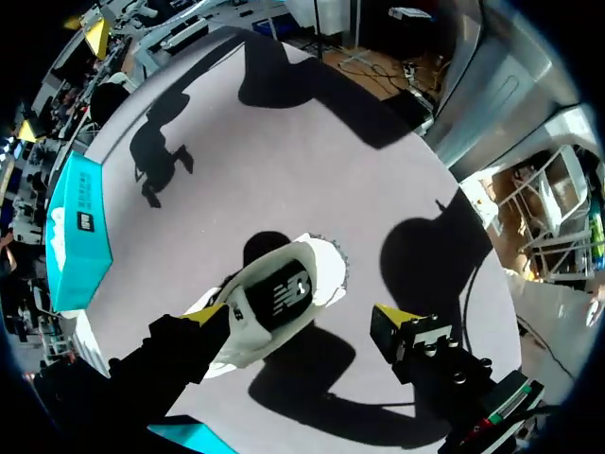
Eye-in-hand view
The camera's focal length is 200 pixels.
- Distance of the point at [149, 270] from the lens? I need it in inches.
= 11.3
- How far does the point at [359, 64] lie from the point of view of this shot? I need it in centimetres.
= 118.9
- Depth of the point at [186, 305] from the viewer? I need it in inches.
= 10.6
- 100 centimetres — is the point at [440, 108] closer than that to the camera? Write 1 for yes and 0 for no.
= 1
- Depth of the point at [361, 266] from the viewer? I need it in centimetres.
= 25.0
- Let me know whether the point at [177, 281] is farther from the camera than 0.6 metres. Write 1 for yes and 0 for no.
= 0
